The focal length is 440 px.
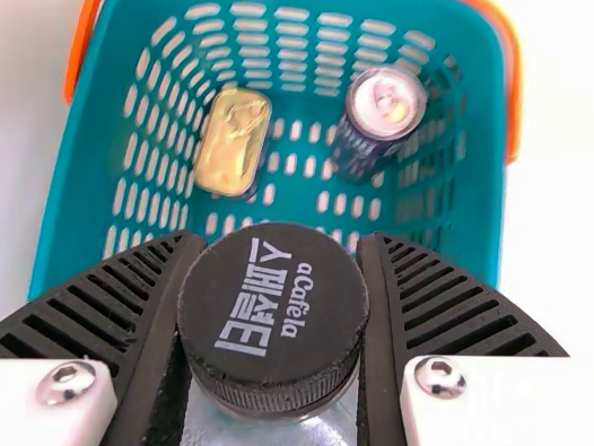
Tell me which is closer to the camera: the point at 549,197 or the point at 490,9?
the point at 490,9

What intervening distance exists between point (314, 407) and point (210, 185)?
33.7cm

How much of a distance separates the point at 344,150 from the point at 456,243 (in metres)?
0.13

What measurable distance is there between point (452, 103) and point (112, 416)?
0.30 metres

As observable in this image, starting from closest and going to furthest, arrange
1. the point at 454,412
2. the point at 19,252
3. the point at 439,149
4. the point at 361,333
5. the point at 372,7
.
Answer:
the point at 454,412, the point at 361,333, the point at 372,7, the point at 439,149, the point at 19,252

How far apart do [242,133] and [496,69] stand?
0.751 feet

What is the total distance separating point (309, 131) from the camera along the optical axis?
1.515ft

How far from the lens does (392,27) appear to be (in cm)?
32.5

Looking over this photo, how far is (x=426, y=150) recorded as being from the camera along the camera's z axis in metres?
0.36

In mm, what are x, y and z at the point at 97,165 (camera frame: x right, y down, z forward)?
(-126, -37, 282)

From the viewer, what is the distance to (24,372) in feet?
0.23

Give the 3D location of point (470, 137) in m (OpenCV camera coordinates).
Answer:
(0.113, -0.056, 0.281)

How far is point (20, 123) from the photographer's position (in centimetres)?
41.5

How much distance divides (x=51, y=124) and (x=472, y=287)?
43.1 cm

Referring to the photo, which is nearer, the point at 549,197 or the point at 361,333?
the point at 361,333

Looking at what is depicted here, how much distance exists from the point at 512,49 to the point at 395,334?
0.25 metres

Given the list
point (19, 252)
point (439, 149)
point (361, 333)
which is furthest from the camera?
point (19, 252)

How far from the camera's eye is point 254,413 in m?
0.09

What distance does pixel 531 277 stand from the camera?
308 millimetres

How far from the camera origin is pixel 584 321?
0.30 metres

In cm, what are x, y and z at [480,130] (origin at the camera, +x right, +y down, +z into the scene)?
(11.5, -5.8, 26.9)

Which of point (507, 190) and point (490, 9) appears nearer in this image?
point (490, 9)

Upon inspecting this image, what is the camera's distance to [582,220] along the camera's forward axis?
311 mm
